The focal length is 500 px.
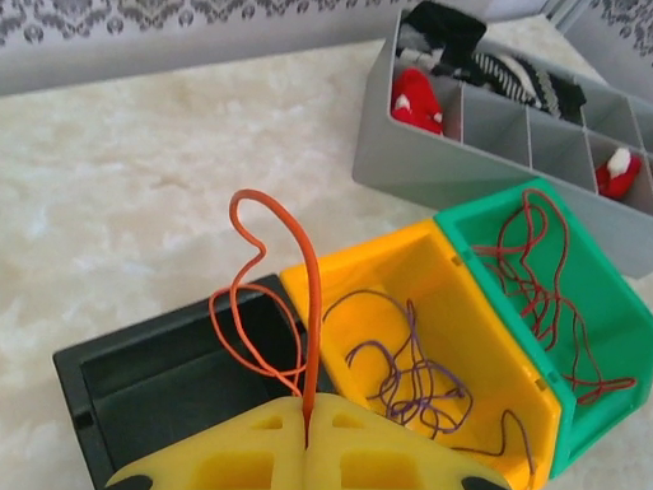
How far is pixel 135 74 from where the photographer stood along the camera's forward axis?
429 mm

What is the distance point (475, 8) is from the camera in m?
0.626

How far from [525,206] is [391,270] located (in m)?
0.104

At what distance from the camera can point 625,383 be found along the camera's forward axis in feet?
1.182

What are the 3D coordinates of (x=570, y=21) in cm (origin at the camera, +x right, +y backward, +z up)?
(34.2, -71.0, 31.4)

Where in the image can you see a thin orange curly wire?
(311, 315)

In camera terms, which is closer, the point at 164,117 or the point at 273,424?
the point at 273,424

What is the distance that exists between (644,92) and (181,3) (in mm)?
599

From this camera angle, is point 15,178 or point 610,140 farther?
point 610,140

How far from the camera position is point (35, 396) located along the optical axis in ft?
0.917

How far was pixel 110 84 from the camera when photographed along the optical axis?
40.6 cm

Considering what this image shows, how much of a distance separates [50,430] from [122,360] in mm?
73

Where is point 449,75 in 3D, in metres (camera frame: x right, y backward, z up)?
(0.103, -0.422, 0.142)

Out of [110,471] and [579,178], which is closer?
[110,471]

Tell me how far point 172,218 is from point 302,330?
15.3 cm

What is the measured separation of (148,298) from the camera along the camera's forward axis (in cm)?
33.0

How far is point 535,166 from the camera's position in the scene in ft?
1.560

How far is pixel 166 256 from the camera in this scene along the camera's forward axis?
34.9cm

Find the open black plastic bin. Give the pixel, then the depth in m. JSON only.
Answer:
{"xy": [159, 377], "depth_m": 0.304}
